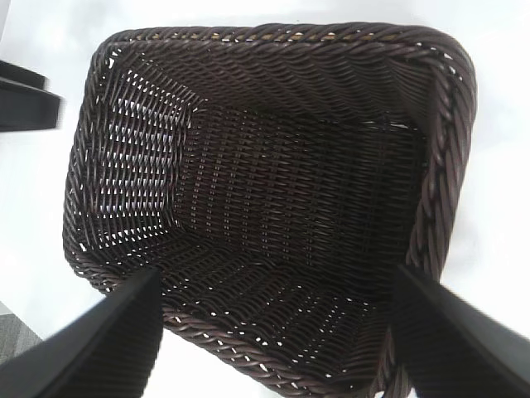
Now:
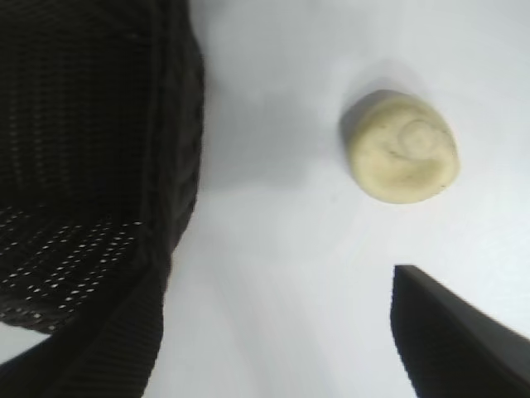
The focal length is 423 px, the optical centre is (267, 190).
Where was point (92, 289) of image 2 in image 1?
[314, 357]
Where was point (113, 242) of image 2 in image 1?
[329, 314]
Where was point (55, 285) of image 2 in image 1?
[280, 343]
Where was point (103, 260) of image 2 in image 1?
[321, 330]
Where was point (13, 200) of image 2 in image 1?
[237, 255]
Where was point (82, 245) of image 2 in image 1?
[300, 310]
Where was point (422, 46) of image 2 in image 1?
out of view
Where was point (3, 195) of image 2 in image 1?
[230, 249]
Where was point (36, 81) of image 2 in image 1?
[277, 155]
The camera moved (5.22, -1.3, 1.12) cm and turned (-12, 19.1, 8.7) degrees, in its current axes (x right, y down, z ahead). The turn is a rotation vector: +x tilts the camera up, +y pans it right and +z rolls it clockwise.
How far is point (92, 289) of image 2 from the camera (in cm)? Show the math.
In image 1: (314, 357)
Lens distortion: small
Corrected for the turn = (314, 357) rotated by (12, -19.1, -8.7) degrees = (190, 264)
Shift in x = 190 - 92 = 98 px
Pixels from centre = 190 - 267 = -77 px
Depth = (focal length * move right - pixels from centre * move ahead) / shift = (423 * 5.22 - (-77) * 1.12) / 98 = (2208.06 - (-86.24)) / 98 = 2294.3 / 98 = 23.4 cm
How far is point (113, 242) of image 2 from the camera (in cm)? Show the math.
In image 1: (329, 314)
Lens distortion: small
Corrected for the turn = (329, 314) rotated by (12, -19.1, -8.7) degrees = (198, 222)
Shift in x = 198 - 113 = 85 px
Pixels from centre = 198 - 267 = -69 px
Depth = (focal length * move right - pixels from centre * move ahead) / shift = (423 * 5.22 - (-69) * 1.12) / 85 = (2208.06 - (-77.28)) / 85 = 2285.34 / 85 = 26.9 cm
